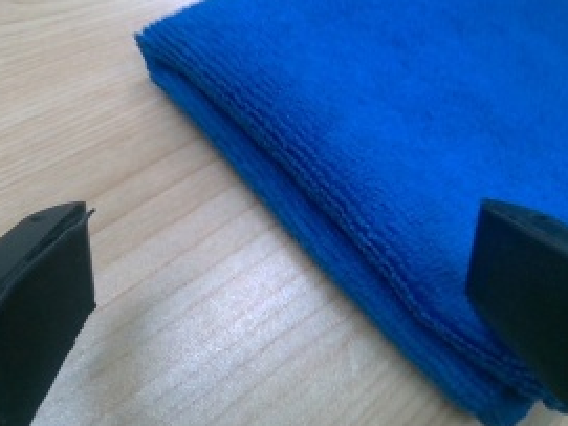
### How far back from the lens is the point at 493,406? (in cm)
10.0 cm

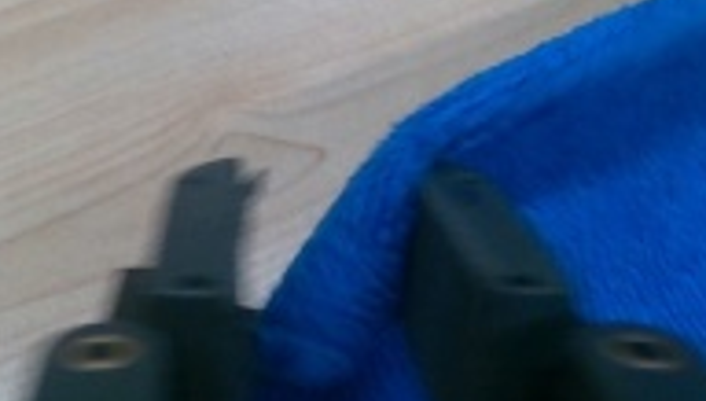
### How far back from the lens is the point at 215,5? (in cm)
16.8 cm

